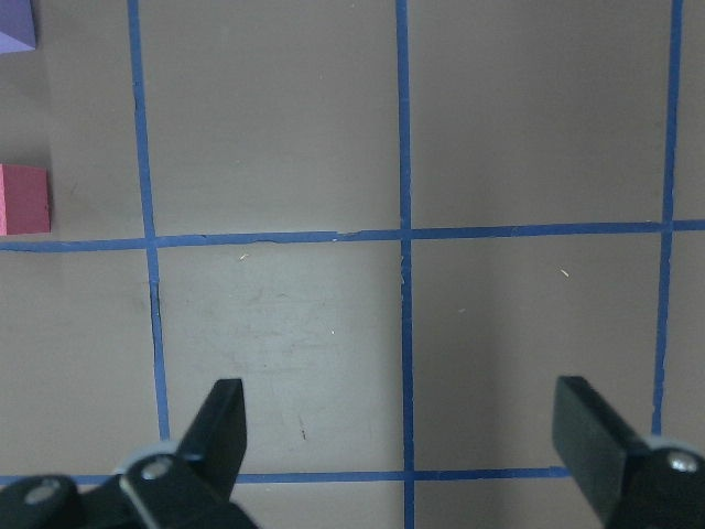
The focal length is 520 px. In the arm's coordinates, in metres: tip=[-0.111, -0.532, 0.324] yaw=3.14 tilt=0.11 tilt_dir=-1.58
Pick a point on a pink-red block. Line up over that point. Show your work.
Pink-red block: pixel (23, 184)
Going straight down, the gripper lands at: (382, 268)
Error right in the picture ≈ -0.316 m
Error up in the picture ≈ 0.082 m
Picture right, in the arm's axes = (cos(yaw), sin(yaw)) = (cos(3.14), sin(3.14)) = (-1.000, 0.002)
Picture up, in the arm's axes = (-sin(yaw), cos(yaw)) = (-0.002, -1.000)
Move = error right · picture right + error up · picture up = -0.316 · (-1.000, 0.002) + 0.082 · (-0.002, -1.000) = (0.316, -0.083) m
New position = tip + move = (-0.111, -0.532) + (0.316, -0.083) = (0.205, -0.615) m
Length of the move = √(0.316² + (-0.083)²) = 0.327 m
Lined up before the move (within 0.02 m)? 0.327 ≥ 0.02, so no
